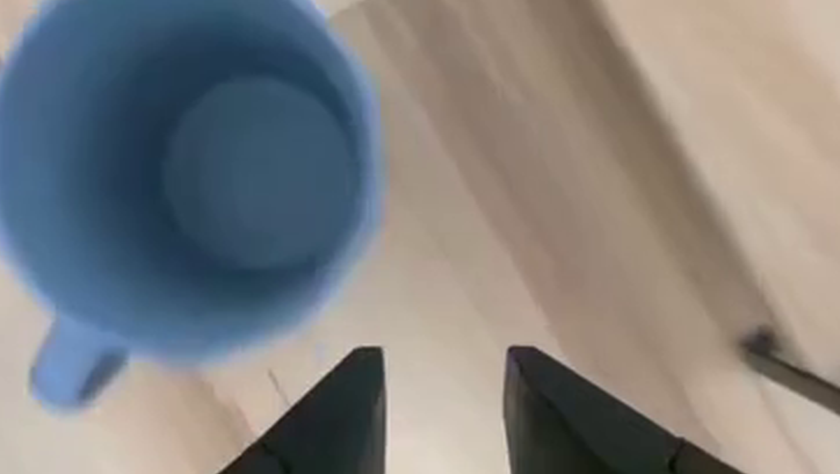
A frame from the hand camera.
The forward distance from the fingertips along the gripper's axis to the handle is 6.9 cm.
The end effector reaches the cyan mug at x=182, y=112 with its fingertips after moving 8.0 cm left, 0.9 cm up and 16.1 cm forward.
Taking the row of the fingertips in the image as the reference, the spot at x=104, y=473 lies below it.
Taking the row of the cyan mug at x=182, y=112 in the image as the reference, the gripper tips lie below it.
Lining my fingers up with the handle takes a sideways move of 8.7 cm left.
